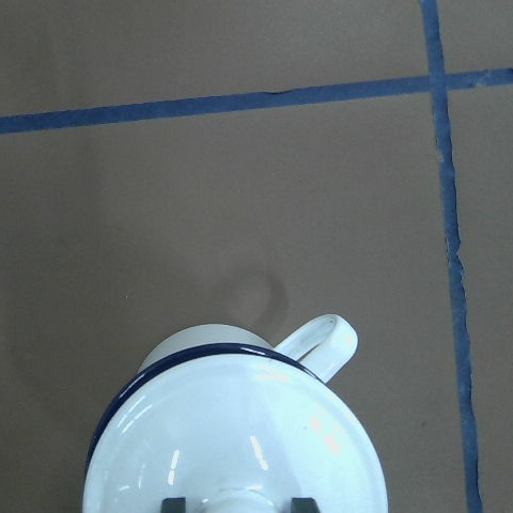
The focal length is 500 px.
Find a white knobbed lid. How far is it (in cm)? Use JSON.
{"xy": [236, 433], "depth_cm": 17.0}
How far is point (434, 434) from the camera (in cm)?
29.6
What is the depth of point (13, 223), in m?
0.288
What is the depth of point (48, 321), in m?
0.289
